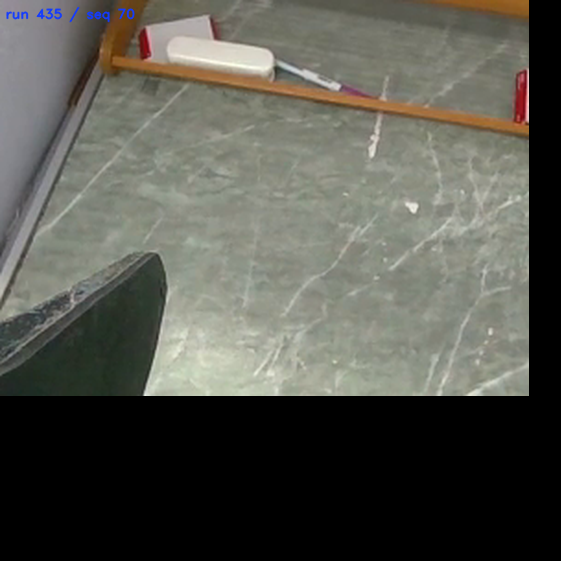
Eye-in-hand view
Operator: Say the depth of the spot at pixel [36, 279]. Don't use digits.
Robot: Sixty-three centimetres
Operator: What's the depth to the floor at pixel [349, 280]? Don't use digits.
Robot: Sixty-three centimetres
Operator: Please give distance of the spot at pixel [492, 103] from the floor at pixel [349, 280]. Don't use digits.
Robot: Twenty-six centimetres
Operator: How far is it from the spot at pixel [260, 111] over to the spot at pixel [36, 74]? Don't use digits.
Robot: Twenty-one centimetres
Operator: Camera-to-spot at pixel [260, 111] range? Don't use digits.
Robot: Seventy-two centimetres
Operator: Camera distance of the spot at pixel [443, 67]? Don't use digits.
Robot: Seventy-five centimetres
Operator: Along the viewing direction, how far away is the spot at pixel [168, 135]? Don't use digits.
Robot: Seventy-one centimetres
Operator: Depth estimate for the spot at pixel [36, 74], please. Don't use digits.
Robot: Sixty-seven centimetres
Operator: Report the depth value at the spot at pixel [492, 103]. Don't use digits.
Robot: Seventy-three centimetres
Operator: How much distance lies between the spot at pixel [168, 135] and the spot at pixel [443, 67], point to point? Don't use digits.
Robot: Thirty centimetres
